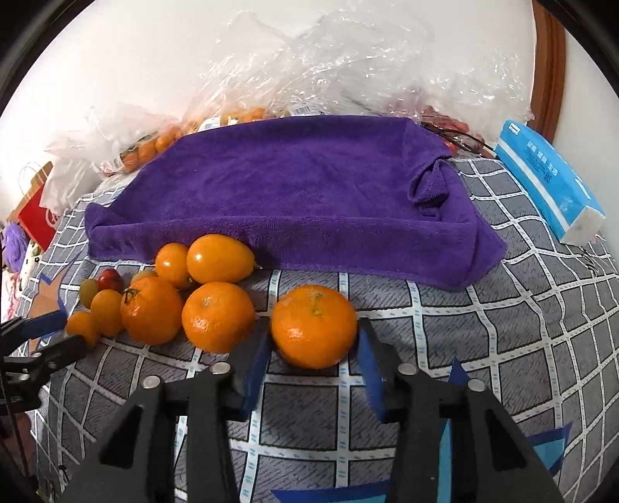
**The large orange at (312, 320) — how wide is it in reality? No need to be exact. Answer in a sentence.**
In reality, the large orange at (312, 320) is 4 cm wide.

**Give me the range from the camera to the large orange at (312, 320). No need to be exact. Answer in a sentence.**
In camera coordinates, the large orange at (312, 320) has a depth of 10 cm.

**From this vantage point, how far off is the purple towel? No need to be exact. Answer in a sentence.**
The z-distance from the camera to the purple towel is 20 cm.

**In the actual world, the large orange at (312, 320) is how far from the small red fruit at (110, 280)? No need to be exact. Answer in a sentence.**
The distance of the large orange at (312, 320) from the small red fruit at (110, 280) is about 18 cm.

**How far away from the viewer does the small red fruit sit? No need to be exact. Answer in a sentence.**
As far as I can tell, the small red fruit is 15 cm from the camera.

